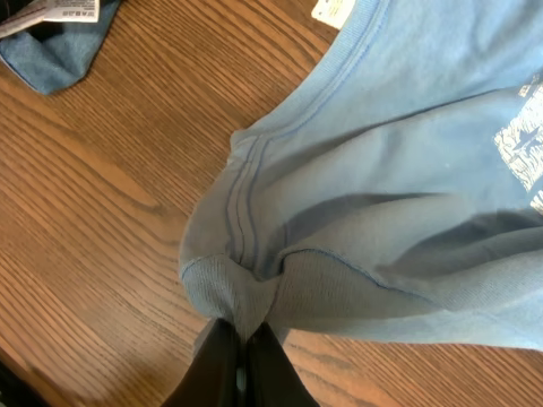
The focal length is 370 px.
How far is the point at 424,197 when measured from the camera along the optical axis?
23.9 cm

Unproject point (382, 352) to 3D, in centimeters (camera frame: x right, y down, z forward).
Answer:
(7.8, 10.5, 26.5)

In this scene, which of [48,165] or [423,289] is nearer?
[423,289]

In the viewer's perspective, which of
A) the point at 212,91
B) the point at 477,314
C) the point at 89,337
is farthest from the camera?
the point at 89,337

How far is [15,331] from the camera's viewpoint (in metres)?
0.295

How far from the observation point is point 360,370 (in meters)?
0.268

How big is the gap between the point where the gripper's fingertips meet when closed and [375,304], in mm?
157

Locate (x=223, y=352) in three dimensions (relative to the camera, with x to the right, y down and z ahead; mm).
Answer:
(-10, 29, 71)

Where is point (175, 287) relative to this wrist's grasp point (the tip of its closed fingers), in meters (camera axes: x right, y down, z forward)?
(-0.065, 0.030, 0.182)

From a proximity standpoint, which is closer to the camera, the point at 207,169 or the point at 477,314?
the point at 477,314

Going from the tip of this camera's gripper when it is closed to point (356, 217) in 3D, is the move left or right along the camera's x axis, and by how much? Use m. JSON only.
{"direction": "right", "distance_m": 0.061}

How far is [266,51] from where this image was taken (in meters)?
0.254

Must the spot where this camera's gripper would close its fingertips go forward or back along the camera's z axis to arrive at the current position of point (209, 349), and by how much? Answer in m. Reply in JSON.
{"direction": "back", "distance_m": 0.023}

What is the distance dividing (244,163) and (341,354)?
6.05 inches

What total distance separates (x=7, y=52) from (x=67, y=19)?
0.049 metres

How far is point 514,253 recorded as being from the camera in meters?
0.235

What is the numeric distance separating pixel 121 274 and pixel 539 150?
0.978 feet

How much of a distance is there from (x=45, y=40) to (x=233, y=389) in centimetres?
28.8

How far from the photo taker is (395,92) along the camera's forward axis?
24.0cm

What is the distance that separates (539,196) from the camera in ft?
0.783

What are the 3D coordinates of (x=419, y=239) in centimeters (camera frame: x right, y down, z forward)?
(9.2, 2.2, 23.6)

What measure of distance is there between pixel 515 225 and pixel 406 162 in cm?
7.8

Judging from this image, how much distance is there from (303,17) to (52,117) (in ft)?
0.664

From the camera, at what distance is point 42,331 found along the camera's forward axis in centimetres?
29.2

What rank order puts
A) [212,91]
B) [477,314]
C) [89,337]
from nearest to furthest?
[477,314], [212,91], [89,337]

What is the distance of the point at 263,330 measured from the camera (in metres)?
0.082

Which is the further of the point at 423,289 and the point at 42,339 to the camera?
the point at 42,339
